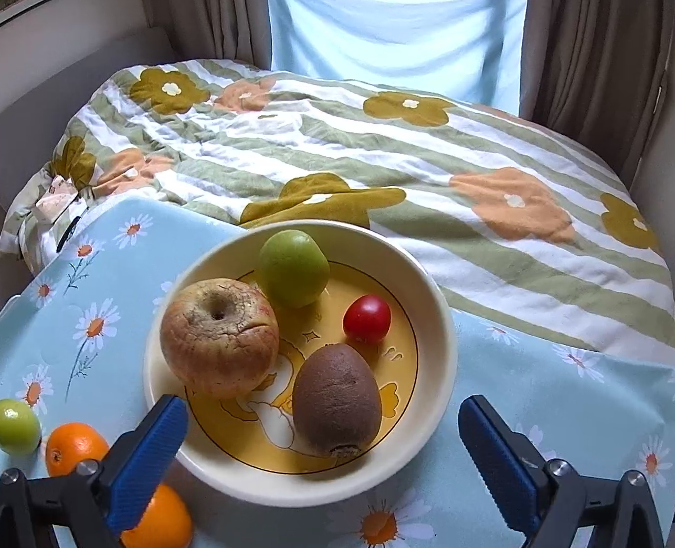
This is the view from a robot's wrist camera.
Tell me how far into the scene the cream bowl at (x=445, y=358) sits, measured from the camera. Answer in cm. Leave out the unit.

17.6

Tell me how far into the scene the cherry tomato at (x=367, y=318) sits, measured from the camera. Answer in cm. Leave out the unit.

19.9

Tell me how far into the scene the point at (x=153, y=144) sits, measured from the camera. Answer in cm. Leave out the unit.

84.5

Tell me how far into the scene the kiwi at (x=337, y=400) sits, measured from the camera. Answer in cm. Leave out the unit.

15.4

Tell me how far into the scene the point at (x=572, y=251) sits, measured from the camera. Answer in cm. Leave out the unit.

50.8

